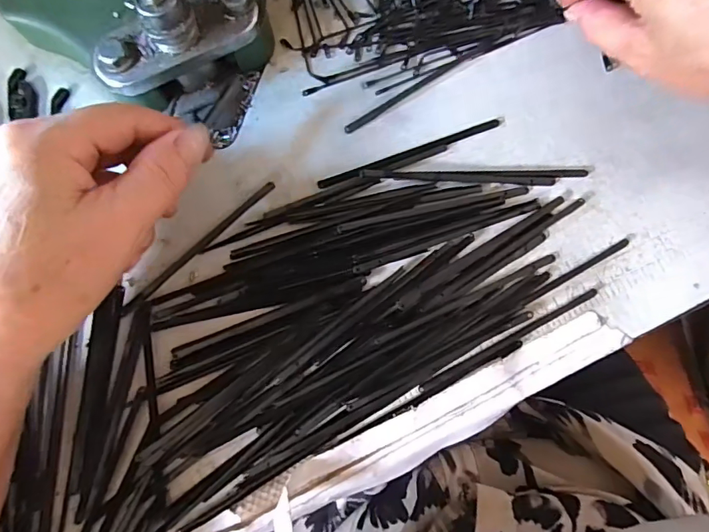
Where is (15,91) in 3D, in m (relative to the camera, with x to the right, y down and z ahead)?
(-0.183, -0.094, 0.261)

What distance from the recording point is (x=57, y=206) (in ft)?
0.549

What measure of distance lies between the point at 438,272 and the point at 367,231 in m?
0.041

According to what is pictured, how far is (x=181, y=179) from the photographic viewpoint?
202mm

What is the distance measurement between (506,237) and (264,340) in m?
0.130

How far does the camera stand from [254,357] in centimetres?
23.1

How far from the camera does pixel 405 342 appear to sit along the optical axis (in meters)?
0.234

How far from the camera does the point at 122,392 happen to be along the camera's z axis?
23.2 centimetres

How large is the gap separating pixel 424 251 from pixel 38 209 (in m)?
0.163

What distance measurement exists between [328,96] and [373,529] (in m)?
0.269

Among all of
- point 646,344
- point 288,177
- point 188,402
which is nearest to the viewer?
point 188,402

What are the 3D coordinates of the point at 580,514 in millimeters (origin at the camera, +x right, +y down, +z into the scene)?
(121, 133, 260)

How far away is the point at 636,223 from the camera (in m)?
0.248

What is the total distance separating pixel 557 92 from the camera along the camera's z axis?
26.1 centimetres

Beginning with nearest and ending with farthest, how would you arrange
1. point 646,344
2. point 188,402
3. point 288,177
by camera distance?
point 188,402, point 288,177, point 646,344

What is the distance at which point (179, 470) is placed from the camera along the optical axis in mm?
226

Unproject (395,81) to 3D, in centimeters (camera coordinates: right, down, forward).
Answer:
(2.2, -9.8, 25.9)

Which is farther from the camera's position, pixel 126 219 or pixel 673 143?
pixel 673 143

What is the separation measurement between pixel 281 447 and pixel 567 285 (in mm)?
161

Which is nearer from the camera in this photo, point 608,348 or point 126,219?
point 126,219

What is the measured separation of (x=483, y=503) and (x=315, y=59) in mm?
262

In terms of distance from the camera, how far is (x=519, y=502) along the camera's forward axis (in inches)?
10.76
